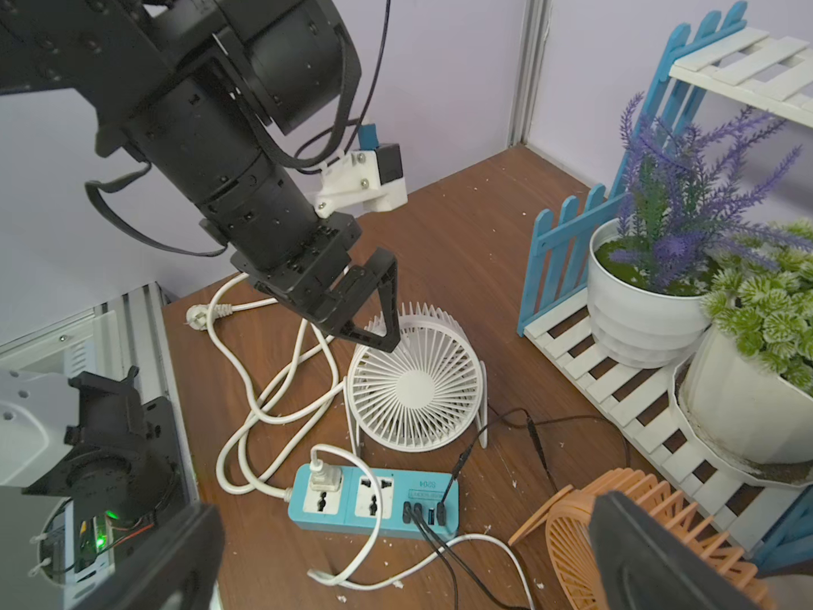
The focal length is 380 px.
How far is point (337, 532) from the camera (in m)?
0.371
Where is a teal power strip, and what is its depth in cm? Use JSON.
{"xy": [339, 510], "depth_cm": 35.4}
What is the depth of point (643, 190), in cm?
32.9
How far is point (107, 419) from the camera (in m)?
0.332
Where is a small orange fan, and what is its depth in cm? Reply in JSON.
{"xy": [564, 513], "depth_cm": 28.1}
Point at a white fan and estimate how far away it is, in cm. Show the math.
Location: (416, 390)
Edge pixels: (346, 380), (485, 375)
Apparent size = sqrt((485 - 346)**2 + (380 - 375)**2) = 139 px
True size ~ 13.2 cm
Depth = focal length * true size / apparent size = 380 * 13.2 / 139 = 36.1 cm
